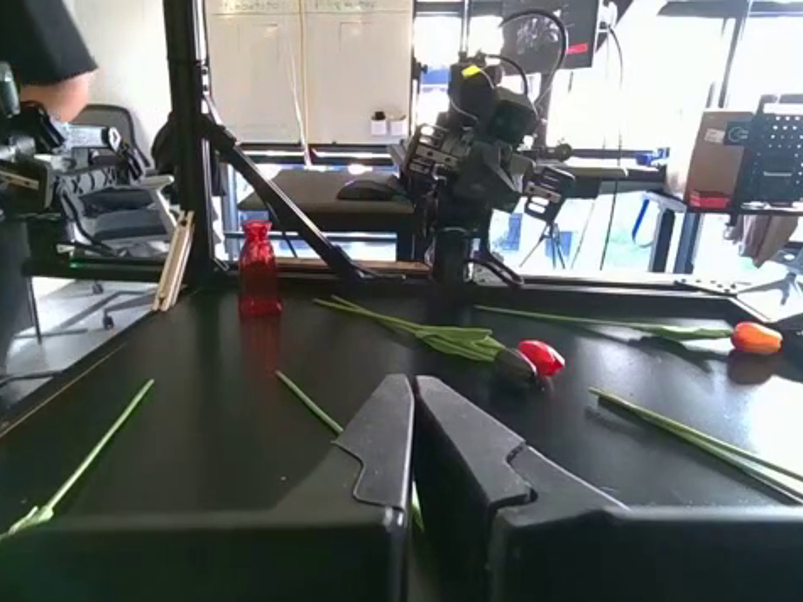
> The green stem at pixel (x=656, y=420) relative to the end effector axis, up/down, as seen from the wrist camera?
8 inches down
> does the gripper need to shift right to line up with the green stem at pixel (x=656, y=420)
True or false?
true
> How far ahead along the tool axis is the green stem at pixel (x=656, y=420) from the TCP?
about 12 inches
